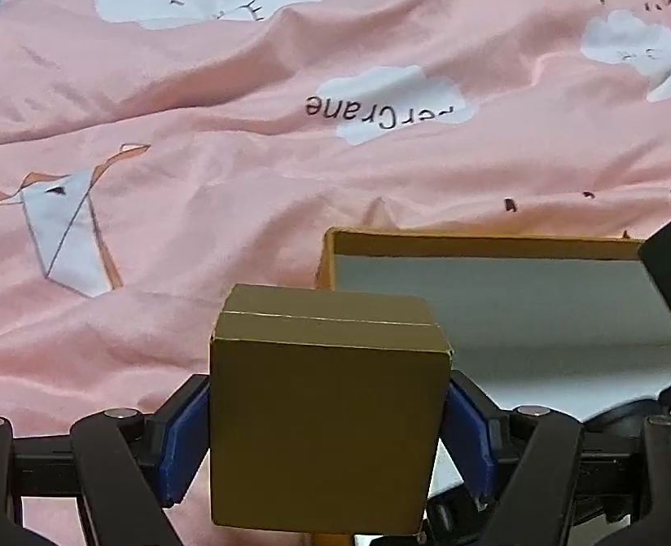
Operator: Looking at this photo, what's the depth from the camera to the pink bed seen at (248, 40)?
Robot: 18.6 inches
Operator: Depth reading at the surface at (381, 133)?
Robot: 19.0 inches
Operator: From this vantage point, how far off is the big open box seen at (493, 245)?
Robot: 11.3 inches
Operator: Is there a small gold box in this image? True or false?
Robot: True
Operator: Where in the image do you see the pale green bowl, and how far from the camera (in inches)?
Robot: Not found
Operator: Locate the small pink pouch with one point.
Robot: No small pink pouch visible
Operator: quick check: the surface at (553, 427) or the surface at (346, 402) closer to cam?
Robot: The surface at (553, 427)
